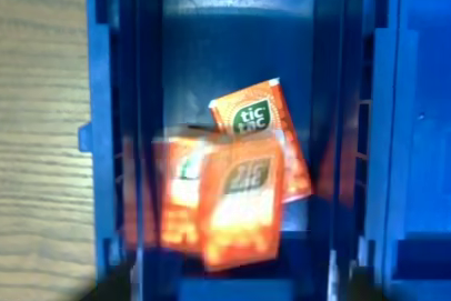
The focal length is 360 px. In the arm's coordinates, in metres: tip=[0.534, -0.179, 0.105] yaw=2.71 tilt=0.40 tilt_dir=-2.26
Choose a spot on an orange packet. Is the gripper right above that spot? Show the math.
Orange packet: pixel (243, 173)
Going straight down, the gripper lands at: (227, 219)
Error right in the image ≈ 0.007 m
Error up in the image ≈ 0.020 m
Image right, in the arm's axes = (cos(yaw), sin(yaw)) = (cos(2.71), sin(2.71)) = (-0.908, 0.418)
Image up, in the arm's axes = (-sin(yaw), cos(yaw)) = (-0.418, -0.908)
Move = error right × image right + error up × image up = 0.007 × (-0.908, 0.418) + 0.020 × (-0.418, -0.908) = (-0.015, -0.015) m
Target = tip + move = (0.534, -0.179) + (-0.015, -0.015) = (0.519, -0.194) m
Length of the move = √((-0.015)² + (-0.015)²) = 0.021 m
Lined up (within 0.02 m)? 0.021 ≥ 0.02, so no
